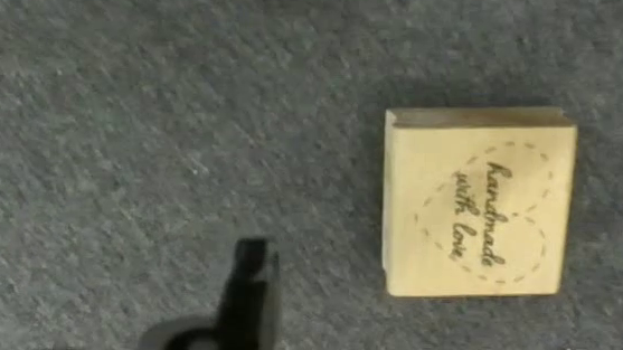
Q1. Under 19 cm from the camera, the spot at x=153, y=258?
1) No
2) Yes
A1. 1) No

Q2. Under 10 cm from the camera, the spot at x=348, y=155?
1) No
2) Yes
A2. 1) No

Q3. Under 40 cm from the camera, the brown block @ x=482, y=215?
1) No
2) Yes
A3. 2) Yes

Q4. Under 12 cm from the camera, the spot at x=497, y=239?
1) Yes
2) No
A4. 2) No

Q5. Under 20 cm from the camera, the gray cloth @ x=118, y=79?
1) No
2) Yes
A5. 1) No

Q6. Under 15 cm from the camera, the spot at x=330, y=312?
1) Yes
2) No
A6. 2) No

